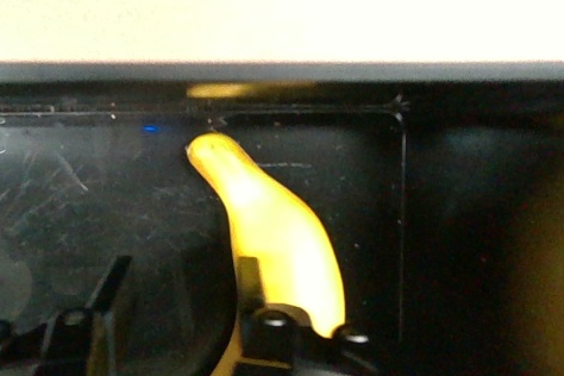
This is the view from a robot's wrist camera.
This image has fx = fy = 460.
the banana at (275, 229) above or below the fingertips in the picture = Above.
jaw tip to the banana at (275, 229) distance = 1.7in.
